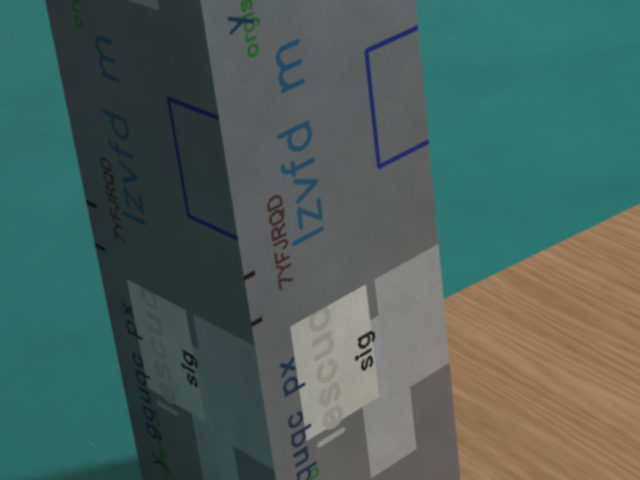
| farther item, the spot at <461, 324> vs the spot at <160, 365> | the spot at <461, 324> |
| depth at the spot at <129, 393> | 0.526 m |
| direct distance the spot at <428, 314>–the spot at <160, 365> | 0.080 m |
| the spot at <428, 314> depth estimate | 0.500 m |
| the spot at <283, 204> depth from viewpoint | 0.448 m |
